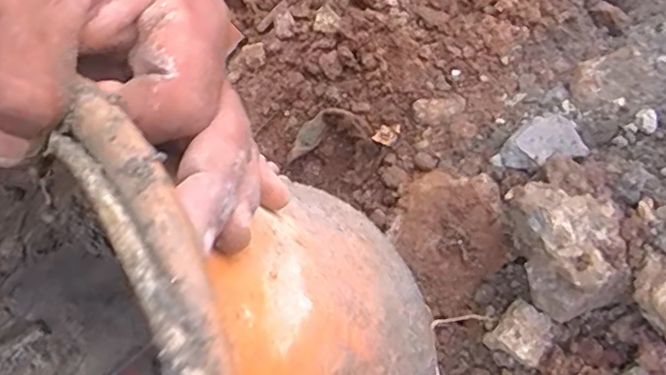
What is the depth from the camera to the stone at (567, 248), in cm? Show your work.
Edges: (552, 156), (599, 307)
Actual span parallel to the image plane ≈ 11.6 cm
Span in pixels = √((599 − 552)² + (307 − 156)²) = 158 px
Focal length ≈ 580 px
Depth = focal length × actual span ÷ span in pixels = 580 × 11.6 ÷ 158 = 42.6 cm
